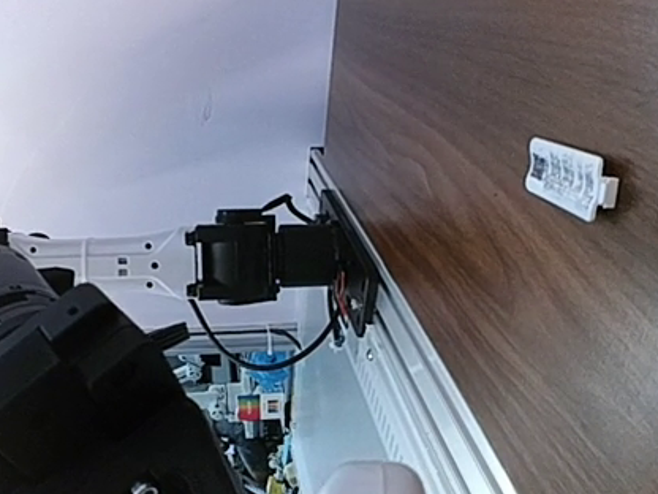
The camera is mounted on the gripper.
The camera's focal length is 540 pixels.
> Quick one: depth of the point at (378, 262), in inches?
18 inches.
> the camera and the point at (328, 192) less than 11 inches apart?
No.
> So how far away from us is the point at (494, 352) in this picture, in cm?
26 centimeters.
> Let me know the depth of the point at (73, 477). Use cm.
11 centimeters.
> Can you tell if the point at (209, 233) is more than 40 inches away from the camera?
No.
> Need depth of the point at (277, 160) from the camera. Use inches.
28 inches.
